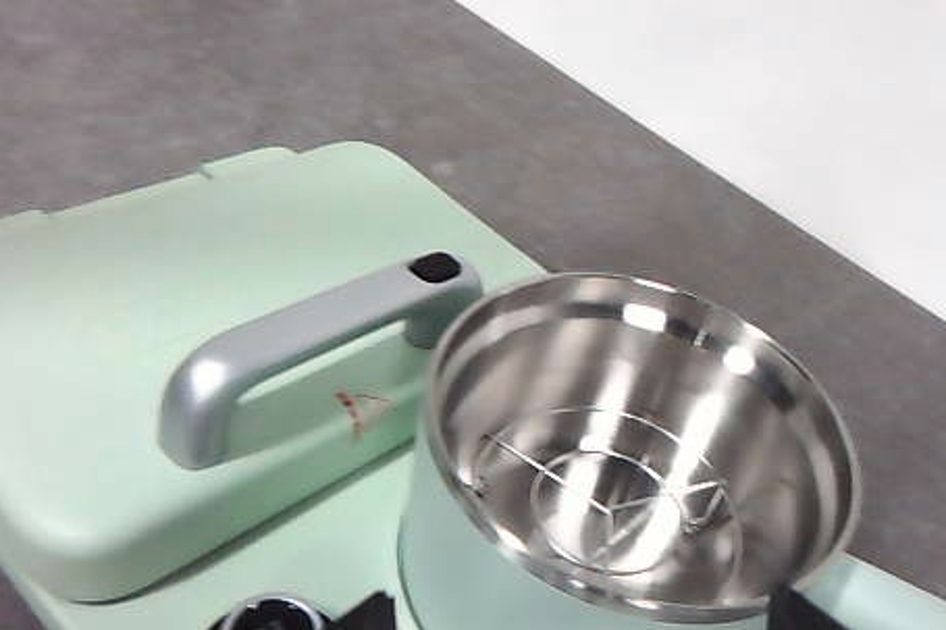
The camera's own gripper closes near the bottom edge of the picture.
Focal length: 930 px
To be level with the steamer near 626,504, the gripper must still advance 23.1 centimetres.
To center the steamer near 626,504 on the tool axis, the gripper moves 1.8 centimetres to the right and 10.5 centimetres down.
